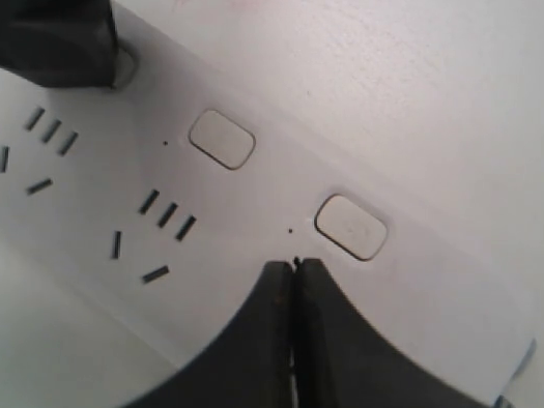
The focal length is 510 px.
How far back from the lens is the switches (centimetres)? Roughly is fine.
=> 15cm
